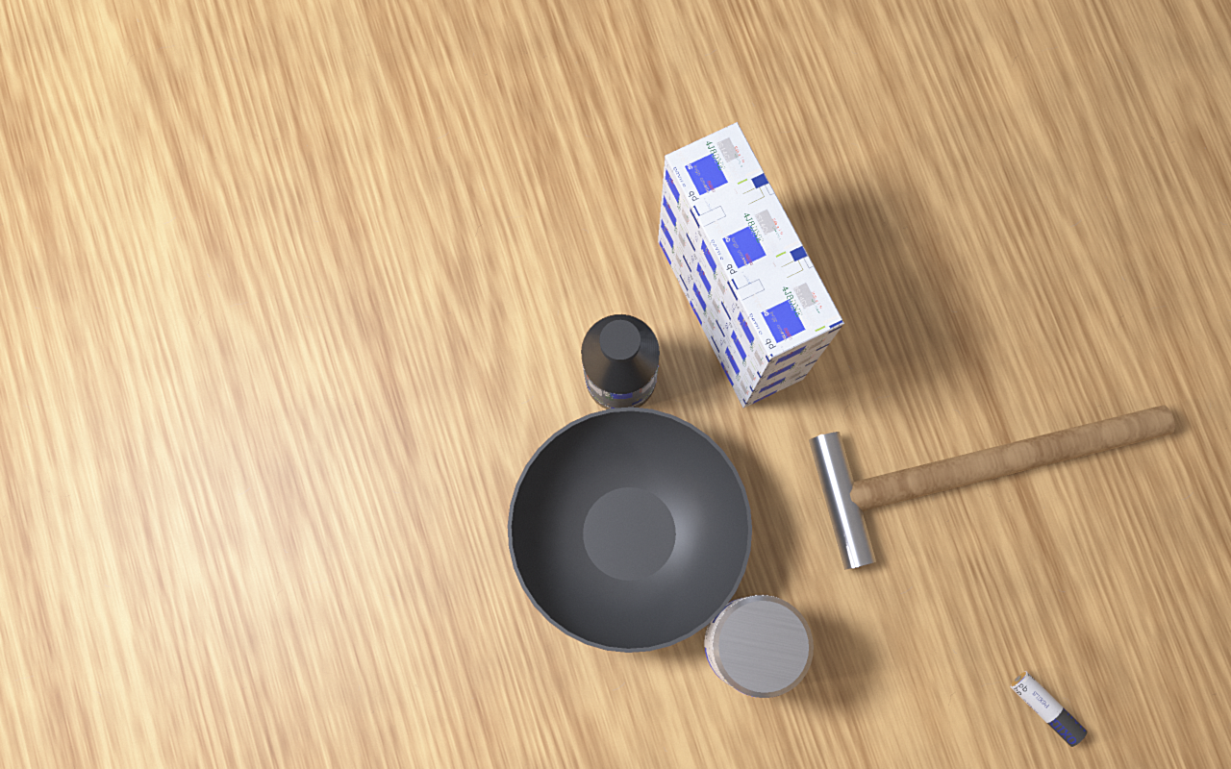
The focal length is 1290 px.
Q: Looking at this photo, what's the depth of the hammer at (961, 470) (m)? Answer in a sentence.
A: The camera is separated from the hammer at (961, 470) by 1.050 m.
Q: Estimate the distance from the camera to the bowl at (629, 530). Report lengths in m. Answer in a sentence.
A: The distance from the camera to the bowl at (629, 530) comes out to 1.065 m.
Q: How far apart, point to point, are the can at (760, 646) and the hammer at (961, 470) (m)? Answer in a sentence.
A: distance from the can at (760, 646) to the hammer at (961, 470) is roughly 0.239 m
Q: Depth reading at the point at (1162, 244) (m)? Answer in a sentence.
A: Along the camera's viewing axis, the point at (1162, 244) is 1.110 m out.
